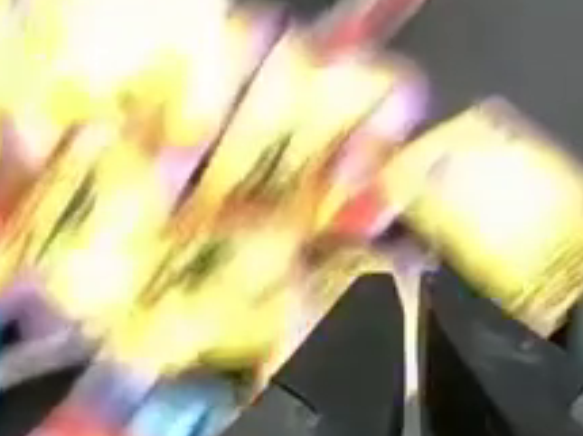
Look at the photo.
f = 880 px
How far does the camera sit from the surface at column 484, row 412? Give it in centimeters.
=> 7.9 centimeters
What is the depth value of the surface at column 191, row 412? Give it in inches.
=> 10.1 inches
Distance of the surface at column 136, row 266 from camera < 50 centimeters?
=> yes
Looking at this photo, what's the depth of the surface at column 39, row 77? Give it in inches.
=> 11.1 inches
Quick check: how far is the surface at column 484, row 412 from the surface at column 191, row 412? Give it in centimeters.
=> 18.8 centimeters
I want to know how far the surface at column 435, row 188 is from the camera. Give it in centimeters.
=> 29.3 centimeters
